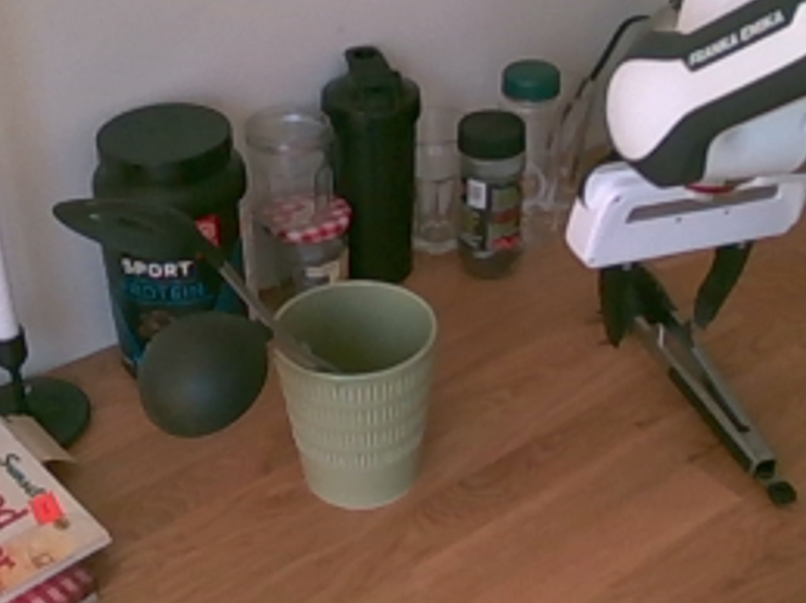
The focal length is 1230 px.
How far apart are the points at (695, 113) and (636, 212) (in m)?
0.210
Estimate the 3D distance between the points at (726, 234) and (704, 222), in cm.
2.9
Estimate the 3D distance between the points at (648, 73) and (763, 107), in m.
0.095
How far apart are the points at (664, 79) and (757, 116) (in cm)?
7.0
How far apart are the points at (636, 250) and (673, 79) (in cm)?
23.2
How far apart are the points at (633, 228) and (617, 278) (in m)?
0.055
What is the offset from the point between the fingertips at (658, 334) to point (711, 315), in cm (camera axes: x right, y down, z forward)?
4.3, -1.6, -0.5
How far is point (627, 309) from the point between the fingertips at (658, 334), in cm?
6.4
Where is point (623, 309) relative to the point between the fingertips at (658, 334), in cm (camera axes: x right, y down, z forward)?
-3.8, -2.4, -4.9
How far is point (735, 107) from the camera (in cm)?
68.8
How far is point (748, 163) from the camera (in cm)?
76.8
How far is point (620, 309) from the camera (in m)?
0.981
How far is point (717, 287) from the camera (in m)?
1.012
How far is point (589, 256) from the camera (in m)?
0.925
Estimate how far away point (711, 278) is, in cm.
101.9
